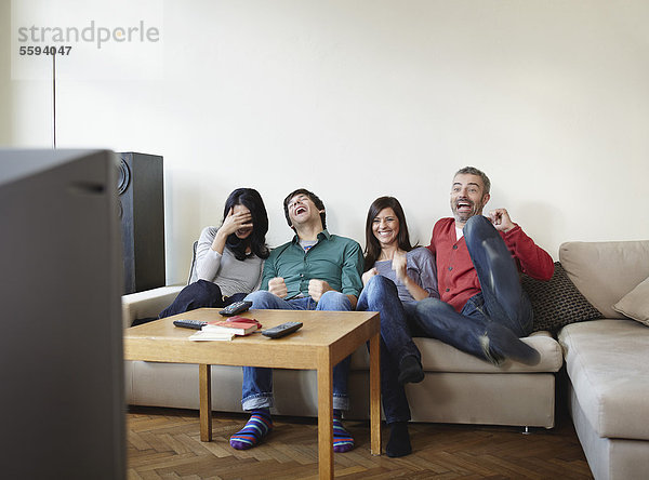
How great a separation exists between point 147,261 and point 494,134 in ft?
6.49

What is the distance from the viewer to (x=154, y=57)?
157 inches

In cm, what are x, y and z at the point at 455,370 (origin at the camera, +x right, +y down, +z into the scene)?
(51, 51, 267)

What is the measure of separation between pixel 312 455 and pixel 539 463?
771mm

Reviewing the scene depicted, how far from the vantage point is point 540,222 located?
3.52 m

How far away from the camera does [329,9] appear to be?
3760 millimetres

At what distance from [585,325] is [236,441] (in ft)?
4.99

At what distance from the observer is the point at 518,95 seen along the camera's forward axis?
11.6 ft

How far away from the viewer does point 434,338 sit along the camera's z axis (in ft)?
8.96

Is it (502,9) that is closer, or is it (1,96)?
(502,9)

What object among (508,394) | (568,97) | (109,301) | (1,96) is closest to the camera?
(109,301)

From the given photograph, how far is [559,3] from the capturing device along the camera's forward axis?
3.48 m

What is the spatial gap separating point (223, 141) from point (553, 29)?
1869 millimetres

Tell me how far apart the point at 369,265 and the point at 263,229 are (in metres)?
0.60

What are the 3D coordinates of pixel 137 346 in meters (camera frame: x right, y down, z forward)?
(-0.58, 0.33, 2.14)

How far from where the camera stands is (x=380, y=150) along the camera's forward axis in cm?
370

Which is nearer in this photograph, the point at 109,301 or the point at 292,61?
the point at 109,301

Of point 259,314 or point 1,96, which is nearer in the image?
point 259,314

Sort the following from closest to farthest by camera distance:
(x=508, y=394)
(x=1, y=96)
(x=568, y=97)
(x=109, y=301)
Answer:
(x=109, y=301) < (x=508, y=394) < (x=568, y=97) < (x=1, y=96)

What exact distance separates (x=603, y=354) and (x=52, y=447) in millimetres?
2279

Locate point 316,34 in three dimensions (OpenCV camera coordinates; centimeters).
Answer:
(-4, -114, 378)

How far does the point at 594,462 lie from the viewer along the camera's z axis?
2.08m

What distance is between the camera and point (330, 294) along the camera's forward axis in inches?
114
